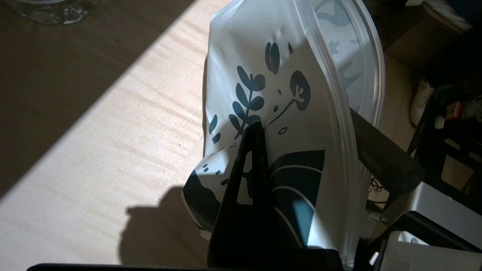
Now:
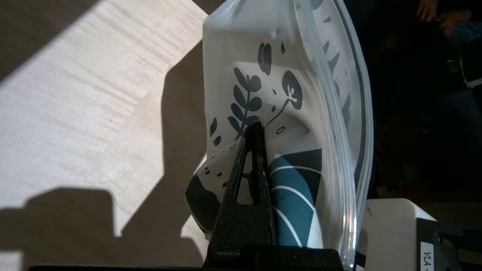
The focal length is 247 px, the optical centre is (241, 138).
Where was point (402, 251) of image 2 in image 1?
out of view
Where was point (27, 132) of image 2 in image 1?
[102, 160]
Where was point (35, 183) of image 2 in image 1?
[105, 212]
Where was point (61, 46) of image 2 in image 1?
[137, 71]
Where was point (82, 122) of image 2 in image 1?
[151, 148]
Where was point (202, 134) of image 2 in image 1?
hidden
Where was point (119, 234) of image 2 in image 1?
out of view
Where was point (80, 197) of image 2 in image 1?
[145, 230]
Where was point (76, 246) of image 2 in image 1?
out of view
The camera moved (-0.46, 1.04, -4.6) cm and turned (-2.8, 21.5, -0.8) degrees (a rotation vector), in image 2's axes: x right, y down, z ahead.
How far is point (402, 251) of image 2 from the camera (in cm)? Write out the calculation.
In image 1: out of view, so can't triangulate
Estimated depth: about 25.9 cm
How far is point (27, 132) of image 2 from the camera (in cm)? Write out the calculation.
In image 1: (102, 160)
Lens distortion: small
With the camera's turn undone = (102, 160) rotated by (2.8, -21.5, 0.8) degrees = (-62, 150)
Disparity in x = -62 - 27 = -89 px
Pixels from centre = -62 - 241 = -303 px
Depth = (focal length * move right - pixels from centre * move ahead) / disparity = (247 * (-0.46) - (-303) * (-4.6)) / (-89) = (-113.62 - 1393.8) / (-89) = -1507.42 / (-89) = 16.9 cm
